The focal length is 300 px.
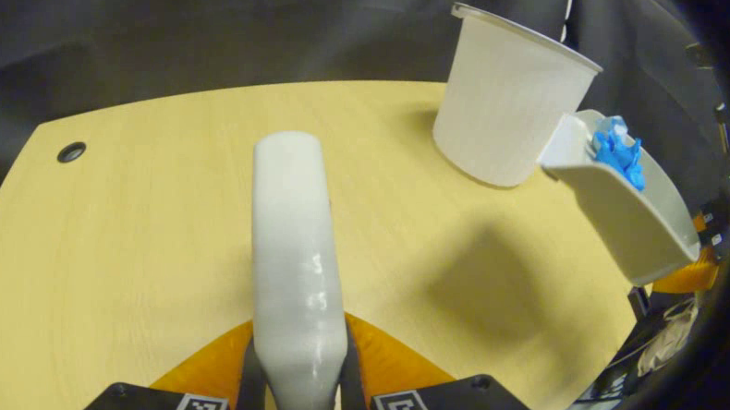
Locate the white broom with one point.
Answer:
(293, 247)

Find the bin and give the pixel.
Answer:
(505,99)

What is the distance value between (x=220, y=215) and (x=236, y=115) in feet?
0.795

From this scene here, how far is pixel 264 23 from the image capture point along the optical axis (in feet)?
1.373

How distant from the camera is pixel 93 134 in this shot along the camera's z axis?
0.341 meters

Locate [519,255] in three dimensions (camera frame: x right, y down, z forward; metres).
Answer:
(0.222, 0.082, 0.367)

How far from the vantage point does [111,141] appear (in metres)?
0.342

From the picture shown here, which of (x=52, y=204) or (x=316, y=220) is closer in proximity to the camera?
(x=316, y=220)

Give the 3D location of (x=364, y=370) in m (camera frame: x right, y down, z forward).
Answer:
(0.004, 0.073, 0.098)

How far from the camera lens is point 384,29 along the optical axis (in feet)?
1.751

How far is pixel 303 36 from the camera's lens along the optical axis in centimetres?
47.8

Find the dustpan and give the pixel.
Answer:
(630,219)

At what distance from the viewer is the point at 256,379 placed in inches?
3.42

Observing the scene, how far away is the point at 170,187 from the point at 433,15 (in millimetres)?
681

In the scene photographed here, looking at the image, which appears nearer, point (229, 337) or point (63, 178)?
point (229, 337)

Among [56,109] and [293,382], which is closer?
[293,382]

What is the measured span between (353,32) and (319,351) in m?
0.625

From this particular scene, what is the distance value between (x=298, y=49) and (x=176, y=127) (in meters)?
0.303

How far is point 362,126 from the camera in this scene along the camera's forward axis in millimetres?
490

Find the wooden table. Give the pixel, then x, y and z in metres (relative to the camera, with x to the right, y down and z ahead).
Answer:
(122, 237), at (-0.275, 0.051, 0.251)

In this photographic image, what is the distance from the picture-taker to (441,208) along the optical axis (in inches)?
15.54
